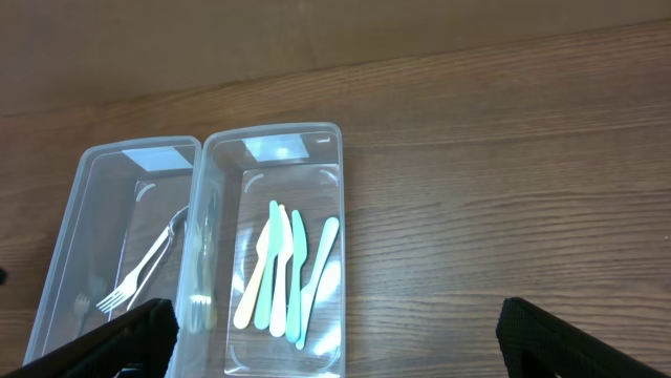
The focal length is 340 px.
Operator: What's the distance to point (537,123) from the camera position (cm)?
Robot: 49.1
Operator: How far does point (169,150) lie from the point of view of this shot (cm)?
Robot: 48.3
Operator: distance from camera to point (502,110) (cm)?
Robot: 50.7
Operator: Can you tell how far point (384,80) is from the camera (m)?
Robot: 0.563
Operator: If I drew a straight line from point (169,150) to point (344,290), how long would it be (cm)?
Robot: 31.3
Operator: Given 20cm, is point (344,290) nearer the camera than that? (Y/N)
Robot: N
